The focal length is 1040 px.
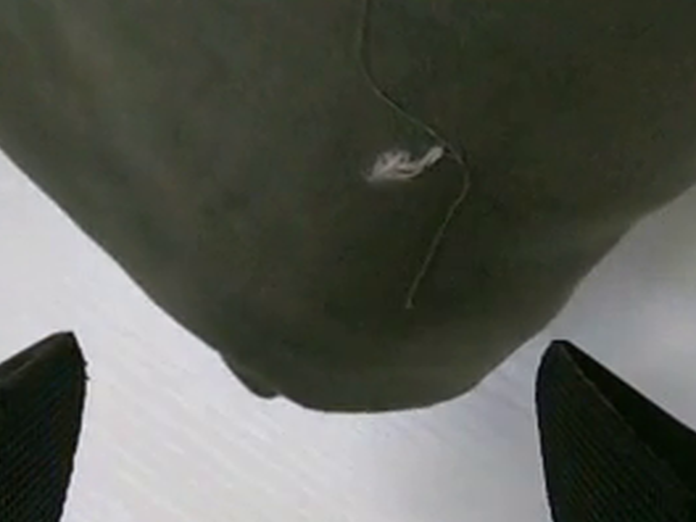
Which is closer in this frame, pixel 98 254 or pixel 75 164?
pixel 75 164

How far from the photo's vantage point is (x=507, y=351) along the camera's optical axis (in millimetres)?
168

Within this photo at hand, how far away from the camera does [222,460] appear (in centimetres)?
24.2

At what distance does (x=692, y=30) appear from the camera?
5.02 inches

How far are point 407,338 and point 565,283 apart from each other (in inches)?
1.01

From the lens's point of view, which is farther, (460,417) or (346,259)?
(460,417)

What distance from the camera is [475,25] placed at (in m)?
0.133

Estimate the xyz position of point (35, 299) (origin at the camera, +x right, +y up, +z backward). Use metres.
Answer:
(-0.077, -0.009, -0.252)

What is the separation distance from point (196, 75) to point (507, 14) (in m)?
0.049

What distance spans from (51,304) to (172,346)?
0.115ft

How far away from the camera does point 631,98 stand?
13.3 cm

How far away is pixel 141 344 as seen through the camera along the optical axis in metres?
0.242

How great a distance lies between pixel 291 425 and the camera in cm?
23.1

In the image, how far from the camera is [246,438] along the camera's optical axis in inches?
9.33

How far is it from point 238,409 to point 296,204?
0.312ft

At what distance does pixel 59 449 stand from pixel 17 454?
0.69 inches

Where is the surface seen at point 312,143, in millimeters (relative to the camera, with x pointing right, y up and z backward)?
(-5, 17, -148)

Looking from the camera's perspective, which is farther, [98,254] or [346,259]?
[98,254]

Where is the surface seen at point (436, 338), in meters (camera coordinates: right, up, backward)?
(0.014, -0.012, -0.161)

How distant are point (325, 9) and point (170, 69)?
0.030 m

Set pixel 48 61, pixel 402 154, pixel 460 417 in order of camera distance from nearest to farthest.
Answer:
pixel 402 154 → pixel 48 61 → pixel 460 417

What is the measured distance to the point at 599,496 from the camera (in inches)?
4.47

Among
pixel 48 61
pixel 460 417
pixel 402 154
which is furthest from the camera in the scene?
pixel 460 417
